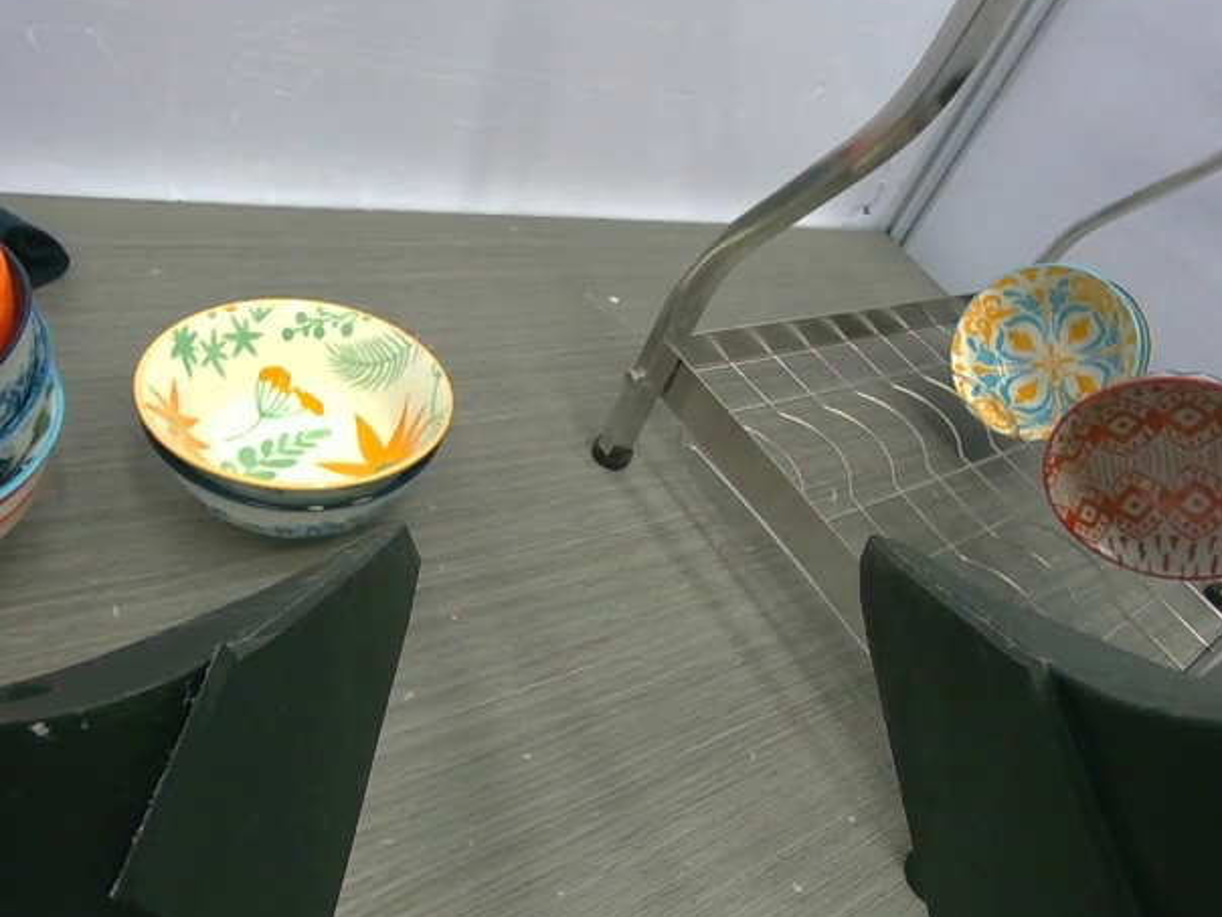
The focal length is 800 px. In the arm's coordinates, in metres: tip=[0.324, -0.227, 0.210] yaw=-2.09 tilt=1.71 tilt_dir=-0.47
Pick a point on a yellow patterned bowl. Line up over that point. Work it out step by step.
Yellow patterned bowl: at (298, 401)
Spot straight below the gripper: (447, 908)
Offset right in the picture ≈ -0.113 m
Offset up in the picture ≈ 0.197 m
Picture right, in the arm's axes = (cos(yaw), sin(yaw)) = (cos(-2.09), sin(-2.09)) = (-0.496, -0.868)
Picture up, in the arm's axes = (-sin(yaw), cos(yaw)) = (0.868, -0.496)
Move = offset right · picture right + offset up · picture up = -0.113 · (-0.496, -0.868) + 0.197 · (0.868, -0.496) = (0.227, 0.000) m
Target = tip + move = (0.324, -0.227) + (0.227, 0.000) = (0.551, -0.227) m
Distance to move = √(0.227² + 0.000²) = 0.227 m
Lined up before the move (within 0.02 m)? 0.227 ≥ 0.02, so no
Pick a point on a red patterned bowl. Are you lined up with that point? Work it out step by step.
Red patterned bowl: at (1158, 466)
Spot straight below the gripper: (447, 908)
Offset right in the picture ≈ 0.325 m
Offset up in the picture ≈ 0.217 m
Picture right, in the arm's axes = (cos(yaw), sin(yaw)) = (cos(-2.09), sin(-2.09)) = (-0.496, -0.868)
Picture up, in the arm's axes = (-sin(yaw), cos(yaw)) = (0.868, -0.496)
Move = offset right · picture right + offset up · picture up = 0.325 · (-0.496, -0.868) + 0.217 · (0.868, -0.496) = (0.027, -0.390) m
Target = tip + move = (0.324, -0.227) + (0.027, -0.390) = (0.351, -0.617) m
Distance to move = √(0.027² + (-0.390)²) = 0.391 m
Lined up (within 0.02 m)? 0.391 ≥ 0.02, so no
